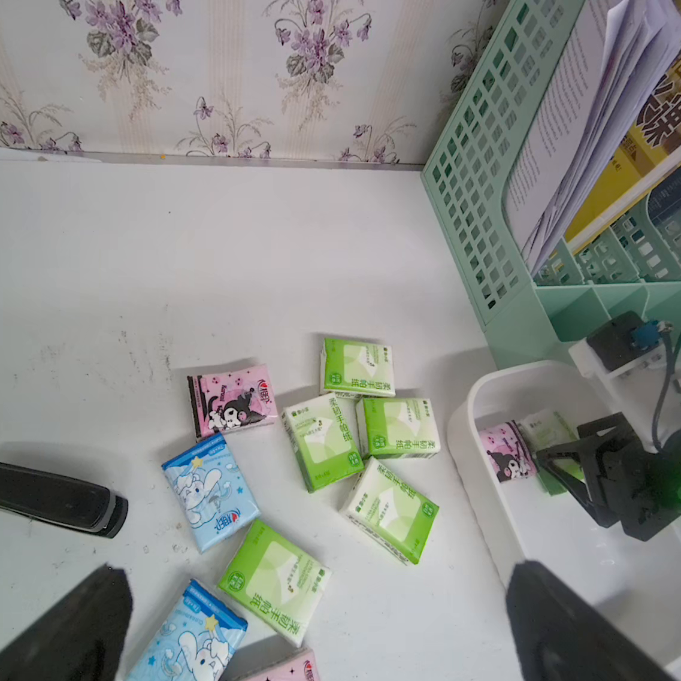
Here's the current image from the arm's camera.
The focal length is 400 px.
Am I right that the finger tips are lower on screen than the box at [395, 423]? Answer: Yes.
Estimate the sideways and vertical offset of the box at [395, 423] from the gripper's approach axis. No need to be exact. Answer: You'd move 7 centimetres to the right and 14 centimetres down.
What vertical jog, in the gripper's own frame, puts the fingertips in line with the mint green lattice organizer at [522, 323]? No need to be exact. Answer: Move 8 centimetres down.
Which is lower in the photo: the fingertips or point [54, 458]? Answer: The fingertips are lower in the photo.
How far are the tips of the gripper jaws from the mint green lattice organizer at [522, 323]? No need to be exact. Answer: About 42 centimetres straight-line.
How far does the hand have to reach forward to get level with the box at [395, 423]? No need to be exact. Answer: About 26 centimetres along the axis.
